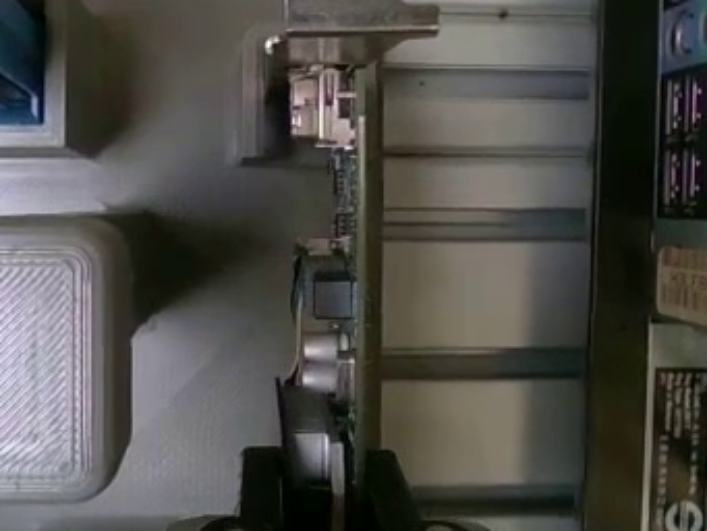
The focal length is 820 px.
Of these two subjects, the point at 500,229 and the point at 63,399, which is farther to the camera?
the point at 500,229

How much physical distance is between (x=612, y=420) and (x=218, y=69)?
141 millimetres

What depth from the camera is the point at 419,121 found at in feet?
0.76

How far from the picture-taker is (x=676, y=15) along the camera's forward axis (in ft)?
0.70

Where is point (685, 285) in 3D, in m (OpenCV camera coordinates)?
(0.081, 0.005, 0.211)

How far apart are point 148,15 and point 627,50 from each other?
127 millimetres

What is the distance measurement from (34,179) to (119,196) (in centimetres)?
2.3

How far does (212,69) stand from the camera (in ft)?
0.71

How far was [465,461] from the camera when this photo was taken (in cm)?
23.9

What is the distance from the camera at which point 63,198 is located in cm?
21.2

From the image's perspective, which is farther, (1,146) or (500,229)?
(500,229)

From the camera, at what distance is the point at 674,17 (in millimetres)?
214

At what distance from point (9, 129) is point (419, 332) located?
0.12 meters

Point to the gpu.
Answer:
(347,235)

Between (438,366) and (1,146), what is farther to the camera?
(438,366)

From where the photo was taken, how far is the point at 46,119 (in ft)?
0.57

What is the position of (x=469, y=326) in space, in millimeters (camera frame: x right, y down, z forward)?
(32, 17, 237)

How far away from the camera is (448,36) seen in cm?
23.1
